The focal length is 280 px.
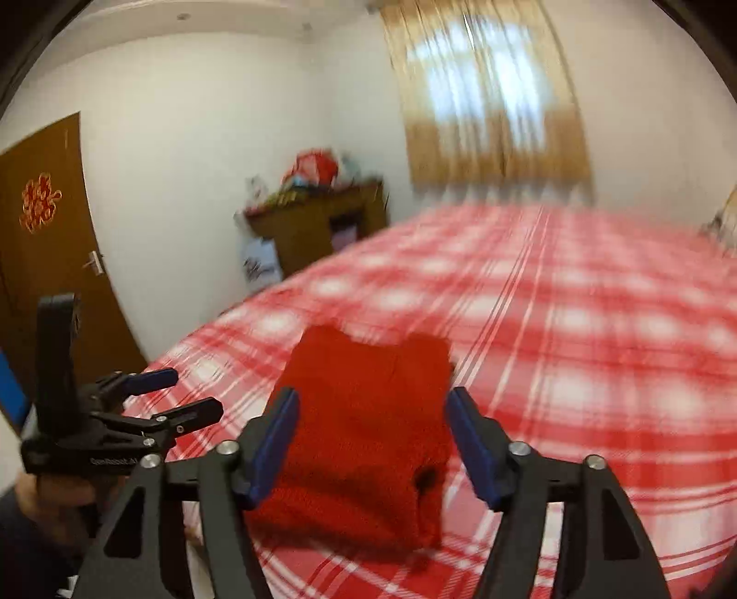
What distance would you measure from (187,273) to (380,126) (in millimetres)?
2048

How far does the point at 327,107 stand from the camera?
2.288 meters

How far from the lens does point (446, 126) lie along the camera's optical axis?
1.816 m

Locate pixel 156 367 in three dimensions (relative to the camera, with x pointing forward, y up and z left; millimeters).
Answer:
(437, -101, 427)

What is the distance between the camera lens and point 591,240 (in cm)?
61.9

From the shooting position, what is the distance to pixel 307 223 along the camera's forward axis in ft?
6.015

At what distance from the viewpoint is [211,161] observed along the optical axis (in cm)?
162.1

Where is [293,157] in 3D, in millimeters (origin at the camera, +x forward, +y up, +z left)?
(2171, 1421, 693)

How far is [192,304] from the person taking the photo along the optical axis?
1757mm

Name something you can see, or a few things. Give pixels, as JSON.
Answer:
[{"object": "brown door", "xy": [41, 258]}]

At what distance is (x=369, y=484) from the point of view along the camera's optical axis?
0.161 metres

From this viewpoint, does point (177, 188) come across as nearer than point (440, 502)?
No

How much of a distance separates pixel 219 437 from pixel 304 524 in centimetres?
16.6

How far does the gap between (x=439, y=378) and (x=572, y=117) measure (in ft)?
7.151

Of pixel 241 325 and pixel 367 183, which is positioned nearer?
pixel 241 325

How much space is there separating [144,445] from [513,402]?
30.0 centimetres

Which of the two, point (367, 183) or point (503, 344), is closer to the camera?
point (503, 344)

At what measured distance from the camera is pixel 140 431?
0.116m
